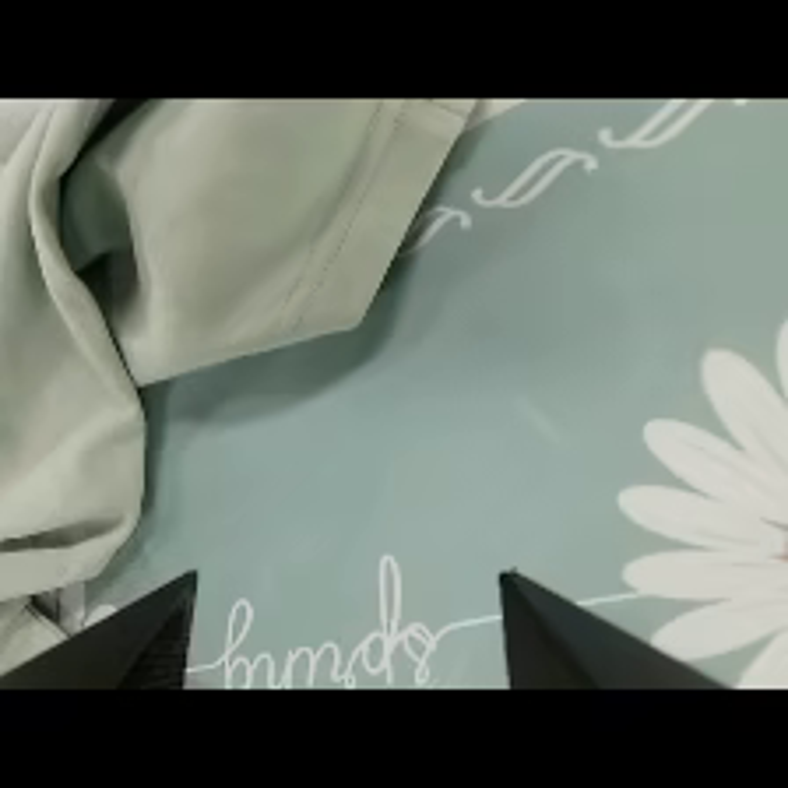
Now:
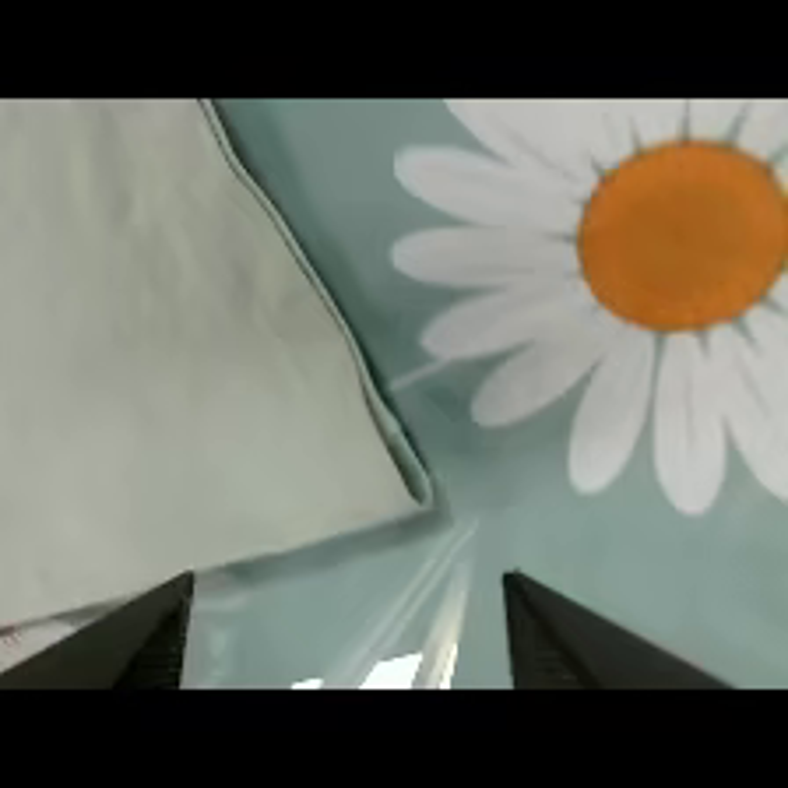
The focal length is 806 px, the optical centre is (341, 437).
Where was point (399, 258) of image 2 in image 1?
[624, 502]
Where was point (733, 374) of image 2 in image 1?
out of view
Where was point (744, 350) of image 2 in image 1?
out of view
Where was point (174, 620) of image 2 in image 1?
on the gripper
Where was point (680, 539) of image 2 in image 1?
out of view
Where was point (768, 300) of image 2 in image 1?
out of view
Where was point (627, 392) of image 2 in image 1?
out of view
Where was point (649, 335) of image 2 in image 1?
out of view
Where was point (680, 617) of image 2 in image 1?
out of view
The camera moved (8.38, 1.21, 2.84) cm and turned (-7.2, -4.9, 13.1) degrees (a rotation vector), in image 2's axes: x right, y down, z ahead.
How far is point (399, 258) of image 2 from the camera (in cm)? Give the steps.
Same point in image 1: (624, 502)
Lens distortion: small
Without the rotation = (624, 502) rotated by (7.2, 4.9, -13.1) degrees = (700, 325)
Parallax in x = 700 − 399 = 301 px
Pixels from centre = 700 − 341 = 359 px
Depth = (focal length × move right − pixels from centre × move ahead) / parallax = (806 × 8.38 − 359 × 2.84) / 301 = (6754.28 − 1019.56) / 301 = 5734.72 / 301 = 19.1 cm
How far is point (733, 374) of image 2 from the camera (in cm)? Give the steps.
Same point in image 1: out of view, so can't triangulate
Estimated depth ≈ 17.1 cm
